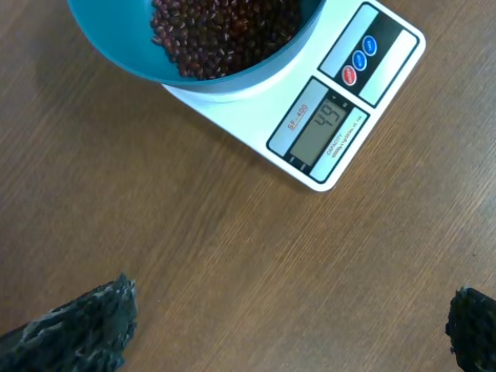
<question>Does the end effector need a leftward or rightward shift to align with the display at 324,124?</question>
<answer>Right</answer>
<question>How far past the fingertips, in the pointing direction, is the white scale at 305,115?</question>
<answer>About 196 millimetres</answer>
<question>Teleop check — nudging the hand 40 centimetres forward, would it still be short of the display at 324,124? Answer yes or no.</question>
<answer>No</answer>
